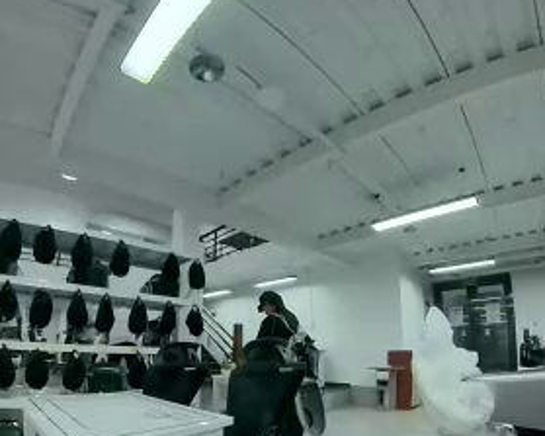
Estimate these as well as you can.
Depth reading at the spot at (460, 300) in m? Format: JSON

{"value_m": 5.30}

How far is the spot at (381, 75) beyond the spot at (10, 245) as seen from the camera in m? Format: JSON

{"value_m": 0.62}

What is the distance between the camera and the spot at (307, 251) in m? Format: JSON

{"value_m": 4.49}

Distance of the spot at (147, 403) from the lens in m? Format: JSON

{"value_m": 1.00}

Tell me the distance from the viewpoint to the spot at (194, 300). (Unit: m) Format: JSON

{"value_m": 2.40}

